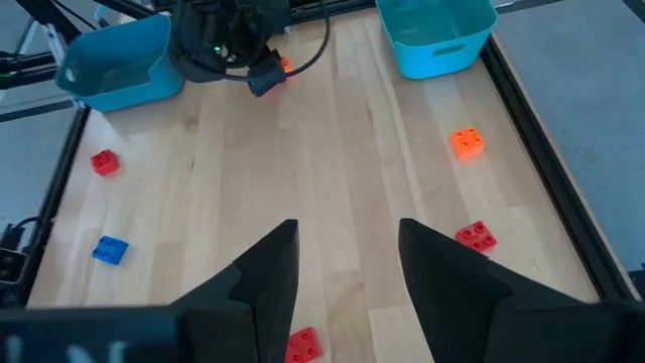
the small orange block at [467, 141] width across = 1.5 inches.
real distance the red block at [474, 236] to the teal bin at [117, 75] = 28.1 inches.
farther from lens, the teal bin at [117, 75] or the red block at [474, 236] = The teal bin.
